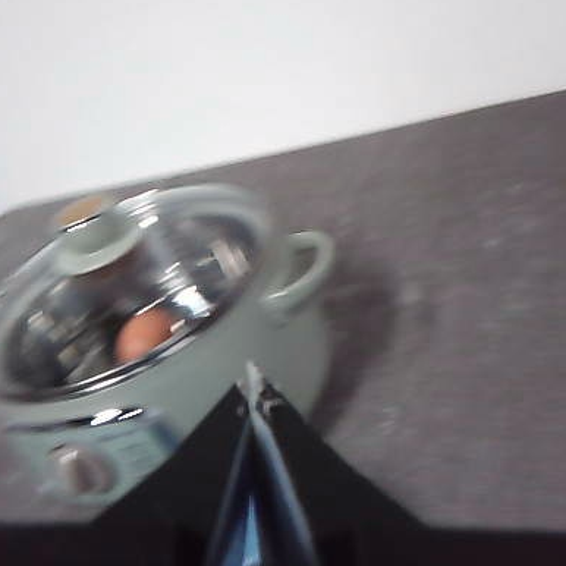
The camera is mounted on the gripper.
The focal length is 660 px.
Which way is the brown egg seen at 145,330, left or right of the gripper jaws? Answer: Left
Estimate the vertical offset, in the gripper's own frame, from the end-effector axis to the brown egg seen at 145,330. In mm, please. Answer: 150 mm down
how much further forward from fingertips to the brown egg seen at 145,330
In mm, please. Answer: 333 mm
